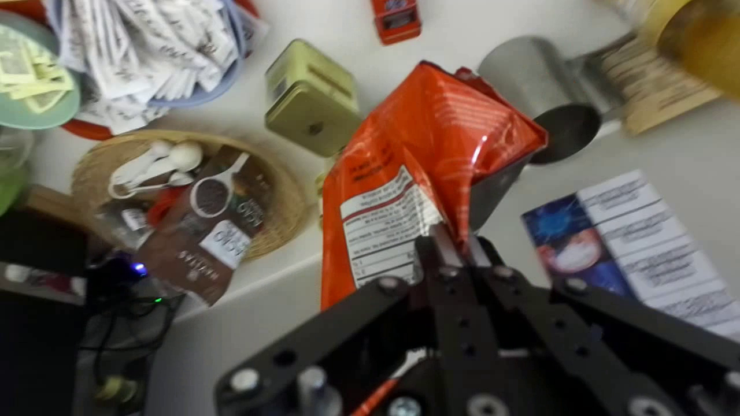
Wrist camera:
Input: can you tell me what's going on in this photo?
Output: a black gripper is at a shiny orange bag above a white surface, with packets, a tin, a basket and other bits and pieces around it.
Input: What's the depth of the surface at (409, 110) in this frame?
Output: 0.174 m.
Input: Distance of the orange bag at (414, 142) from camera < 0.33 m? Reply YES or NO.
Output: YES.
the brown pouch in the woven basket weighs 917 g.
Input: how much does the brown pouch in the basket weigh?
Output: the brown pouch weighs 917 g.
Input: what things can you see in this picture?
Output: there's a shiny orange bag, a small yellowish tin, a metal cylinder, a bowl of white packets, a woven basket with a brown pouch and white scoops, a printed sheet and a black gripper.
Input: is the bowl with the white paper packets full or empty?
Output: it's full, with the packets heaped up in it.
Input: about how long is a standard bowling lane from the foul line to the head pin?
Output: 60 feet, about 18.3 metres
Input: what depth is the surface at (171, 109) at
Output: 0.519 m.
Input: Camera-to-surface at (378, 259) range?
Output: 0.172 m.
